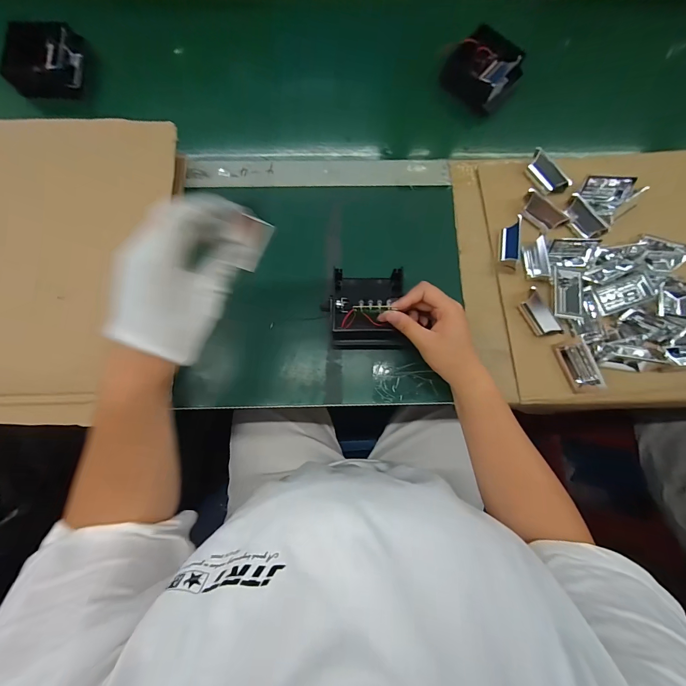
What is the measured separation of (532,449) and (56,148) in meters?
0.73

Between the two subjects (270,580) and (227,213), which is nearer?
(270,580)

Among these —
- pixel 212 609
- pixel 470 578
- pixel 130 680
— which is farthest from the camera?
pixel 470 578

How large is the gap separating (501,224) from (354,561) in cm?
43.0

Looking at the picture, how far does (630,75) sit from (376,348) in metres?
0.94

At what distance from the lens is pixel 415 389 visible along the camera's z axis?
415 mm

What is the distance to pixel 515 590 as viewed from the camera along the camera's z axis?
0.772 ft

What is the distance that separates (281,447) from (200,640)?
0.38 m

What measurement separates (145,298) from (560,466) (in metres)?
1.25

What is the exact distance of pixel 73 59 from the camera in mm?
510

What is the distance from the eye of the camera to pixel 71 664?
189 mm

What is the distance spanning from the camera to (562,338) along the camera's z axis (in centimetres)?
42.3

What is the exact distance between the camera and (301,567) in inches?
9.03

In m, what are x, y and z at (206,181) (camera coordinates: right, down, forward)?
(-0.189, -0.224, 0.466)

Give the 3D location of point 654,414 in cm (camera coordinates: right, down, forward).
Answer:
(61.3, 14.1, 66.1)

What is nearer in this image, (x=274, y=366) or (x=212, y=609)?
(x=212, y=609)

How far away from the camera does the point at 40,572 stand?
0.26 meters

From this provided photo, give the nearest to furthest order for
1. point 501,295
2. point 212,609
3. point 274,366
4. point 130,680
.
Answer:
point 130,680 → point 212,609 → point 501,295 → point 274,366

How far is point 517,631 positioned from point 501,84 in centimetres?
65.4

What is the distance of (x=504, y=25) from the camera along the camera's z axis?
82.5cm

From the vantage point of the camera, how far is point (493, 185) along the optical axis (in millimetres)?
461

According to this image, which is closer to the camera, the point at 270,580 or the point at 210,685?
the point at 210,685

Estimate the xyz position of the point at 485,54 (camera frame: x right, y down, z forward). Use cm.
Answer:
(20.7, -42.0, 48.9)
